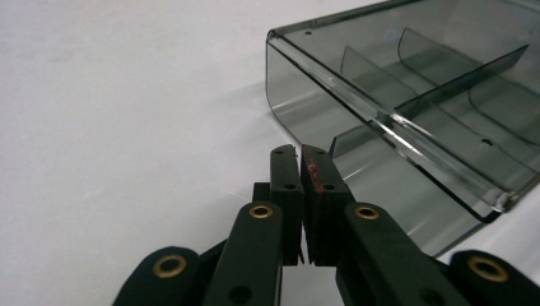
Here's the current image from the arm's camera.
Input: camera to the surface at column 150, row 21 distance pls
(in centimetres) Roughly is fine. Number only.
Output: 25
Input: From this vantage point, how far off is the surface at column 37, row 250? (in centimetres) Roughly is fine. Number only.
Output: 11
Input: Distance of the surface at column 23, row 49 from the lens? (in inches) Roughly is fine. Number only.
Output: 8
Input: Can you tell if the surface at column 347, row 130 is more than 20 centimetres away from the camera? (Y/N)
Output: N
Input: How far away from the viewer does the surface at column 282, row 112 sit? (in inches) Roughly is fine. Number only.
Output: 6
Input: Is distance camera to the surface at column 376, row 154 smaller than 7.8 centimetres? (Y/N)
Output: N
